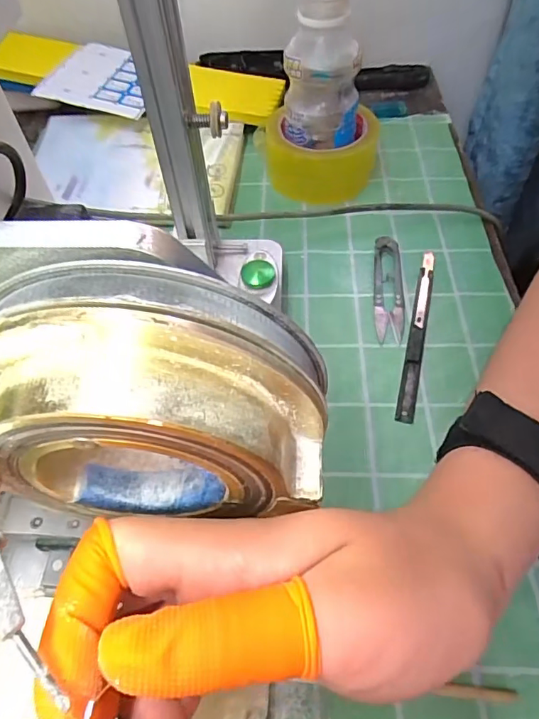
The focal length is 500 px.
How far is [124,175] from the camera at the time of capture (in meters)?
0.466

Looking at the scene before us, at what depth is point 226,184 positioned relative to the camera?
453 millimetres

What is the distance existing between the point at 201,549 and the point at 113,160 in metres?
0.427

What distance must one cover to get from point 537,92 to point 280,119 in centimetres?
25.4

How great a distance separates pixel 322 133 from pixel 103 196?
211 millimetres

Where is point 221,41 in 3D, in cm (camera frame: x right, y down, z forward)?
(-5.8, -38.1, 57.4)

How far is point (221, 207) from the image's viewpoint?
1.460 ft

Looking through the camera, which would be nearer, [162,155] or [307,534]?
[307,534]

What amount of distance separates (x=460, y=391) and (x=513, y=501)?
154 millimetres

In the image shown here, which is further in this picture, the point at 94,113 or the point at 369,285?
the point at 94,113

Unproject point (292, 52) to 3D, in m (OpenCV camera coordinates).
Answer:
(0.018, -0.243, 0.380)

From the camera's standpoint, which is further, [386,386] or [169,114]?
[386,386]

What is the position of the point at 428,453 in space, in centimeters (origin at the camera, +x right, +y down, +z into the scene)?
(9.7, 5.7, 31.5)

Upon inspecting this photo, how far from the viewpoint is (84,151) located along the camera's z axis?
47.9 cm

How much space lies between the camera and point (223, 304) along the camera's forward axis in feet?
0.454

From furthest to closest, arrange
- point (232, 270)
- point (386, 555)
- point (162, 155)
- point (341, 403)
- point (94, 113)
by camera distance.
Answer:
point (94, 113) > point (232, 270) > point (341, 403) > point (162, 155) > point (386, 555)

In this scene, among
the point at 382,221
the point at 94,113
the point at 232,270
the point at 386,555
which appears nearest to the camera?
the point at 386,555

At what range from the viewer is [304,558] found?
15.0cm

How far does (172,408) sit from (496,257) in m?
0.360

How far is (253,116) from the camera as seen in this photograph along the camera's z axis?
19.34 inches

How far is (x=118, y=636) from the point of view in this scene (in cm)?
12.9

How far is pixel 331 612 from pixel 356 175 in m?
0.374

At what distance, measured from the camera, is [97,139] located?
1.583 feet
